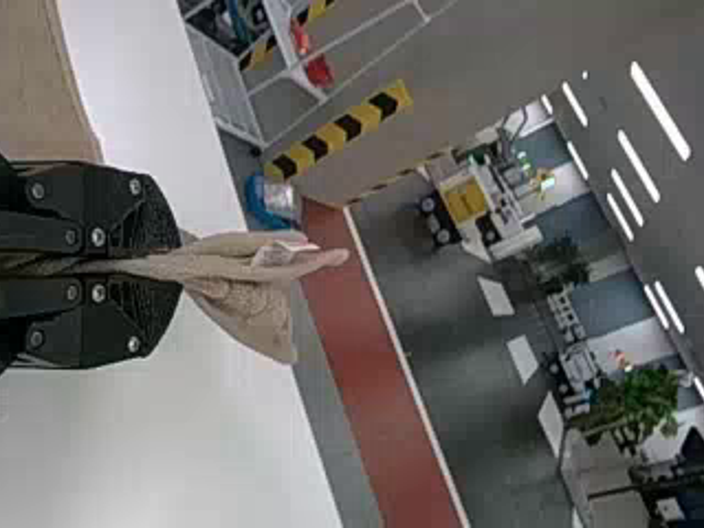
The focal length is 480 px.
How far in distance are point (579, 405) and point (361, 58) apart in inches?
304.16

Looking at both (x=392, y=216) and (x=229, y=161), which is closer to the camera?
(x=229, y=161)

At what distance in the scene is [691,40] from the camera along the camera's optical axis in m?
3.975

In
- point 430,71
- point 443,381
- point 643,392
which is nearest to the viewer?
point 430,71

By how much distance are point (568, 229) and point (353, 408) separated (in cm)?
1135.9

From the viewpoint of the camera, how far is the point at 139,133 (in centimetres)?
40.4

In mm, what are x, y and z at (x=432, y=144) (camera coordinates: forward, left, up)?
(2601, -435, 651)

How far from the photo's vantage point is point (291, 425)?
0.416 m

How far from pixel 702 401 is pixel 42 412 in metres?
12.884

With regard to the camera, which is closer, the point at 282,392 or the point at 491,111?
the point at 282,392

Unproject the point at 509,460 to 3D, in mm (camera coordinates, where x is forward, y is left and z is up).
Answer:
(4134, -1354, -1698)

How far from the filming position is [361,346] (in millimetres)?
2659

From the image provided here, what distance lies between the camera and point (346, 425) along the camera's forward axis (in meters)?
2.196

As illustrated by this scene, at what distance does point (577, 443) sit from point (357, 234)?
5541mm

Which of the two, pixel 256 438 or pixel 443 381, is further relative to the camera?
pixel 443 381

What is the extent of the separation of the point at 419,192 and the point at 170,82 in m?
5.368

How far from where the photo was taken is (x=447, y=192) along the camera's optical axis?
499.9 centimetres

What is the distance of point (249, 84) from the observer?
96.21 inches

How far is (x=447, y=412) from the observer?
3.391 meters

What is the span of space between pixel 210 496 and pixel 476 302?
5.727 metres

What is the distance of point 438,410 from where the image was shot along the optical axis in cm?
326.7

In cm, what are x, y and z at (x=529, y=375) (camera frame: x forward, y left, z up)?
(657.1, -241.7, -152.0)

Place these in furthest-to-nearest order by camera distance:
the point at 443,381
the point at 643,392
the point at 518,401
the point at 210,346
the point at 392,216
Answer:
the point at 643,392, the point at 518,401, the point at 392,216, the point at 443,381, the point at 210,346
